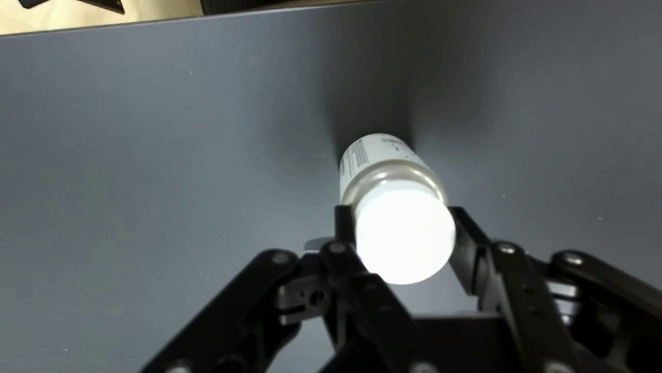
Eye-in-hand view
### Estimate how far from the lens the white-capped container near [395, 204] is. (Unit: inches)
5.8 inches

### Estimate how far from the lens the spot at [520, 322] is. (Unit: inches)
3.3 inches

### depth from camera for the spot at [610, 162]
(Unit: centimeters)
24.8 centimeters

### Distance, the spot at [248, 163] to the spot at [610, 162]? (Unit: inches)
9.3 inches

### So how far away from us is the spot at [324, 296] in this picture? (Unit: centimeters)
11.9 centimeters

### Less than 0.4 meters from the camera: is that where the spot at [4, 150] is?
yes

